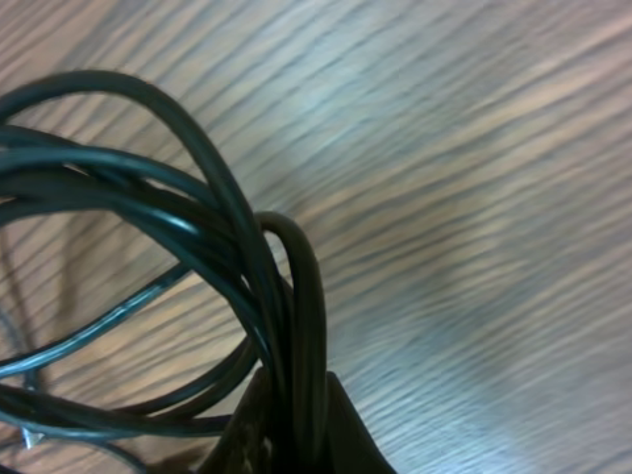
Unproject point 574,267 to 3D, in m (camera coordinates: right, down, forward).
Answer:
(0.109, 0.013, 0.180)

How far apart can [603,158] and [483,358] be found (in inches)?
3.81

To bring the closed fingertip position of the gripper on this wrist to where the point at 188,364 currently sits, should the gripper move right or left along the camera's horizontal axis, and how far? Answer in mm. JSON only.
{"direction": "left", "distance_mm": 59}

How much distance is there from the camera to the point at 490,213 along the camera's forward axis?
17.9 centimetres

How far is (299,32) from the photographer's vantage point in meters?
0.174

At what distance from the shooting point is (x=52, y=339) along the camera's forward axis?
0.208 metres

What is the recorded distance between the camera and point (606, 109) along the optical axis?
0.553 feet

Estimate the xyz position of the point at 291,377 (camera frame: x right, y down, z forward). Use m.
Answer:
(-0.005, 0.027, 0.083)

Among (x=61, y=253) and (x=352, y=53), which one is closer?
(x=352, y=53)

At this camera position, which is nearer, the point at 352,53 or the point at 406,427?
the point at 352,53

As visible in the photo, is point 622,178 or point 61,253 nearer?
point 622,178

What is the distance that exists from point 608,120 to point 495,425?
0.139m

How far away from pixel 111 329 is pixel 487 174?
184 mm

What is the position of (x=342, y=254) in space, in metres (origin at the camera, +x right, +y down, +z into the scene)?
(0.012, 0.008, 0.188)

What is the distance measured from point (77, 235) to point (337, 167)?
0.126 m

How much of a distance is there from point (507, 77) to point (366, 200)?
0.074 meters

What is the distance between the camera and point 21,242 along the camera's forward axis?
0.201 metres

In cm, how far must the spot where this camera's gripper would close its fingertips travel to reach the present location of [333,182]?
10.6

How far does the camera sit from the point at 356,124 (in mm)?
178

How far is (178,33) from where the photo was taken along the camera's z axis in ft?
0.587

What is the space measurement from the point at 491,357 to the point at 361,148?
0.109 metres

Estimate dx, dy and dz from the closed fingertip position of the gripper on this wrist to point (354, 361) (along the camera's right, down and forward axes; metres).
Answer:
(0.019, 0.022, 0.100)

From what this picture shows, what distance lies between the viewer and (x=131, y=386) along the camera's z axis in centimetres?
20.9

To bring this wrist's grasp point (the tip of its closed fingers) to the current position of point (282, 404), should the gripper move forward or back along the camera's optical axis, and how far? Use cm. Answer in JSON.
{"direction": "back", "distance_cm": 1.9}

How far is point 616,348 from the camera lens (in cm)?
18.4
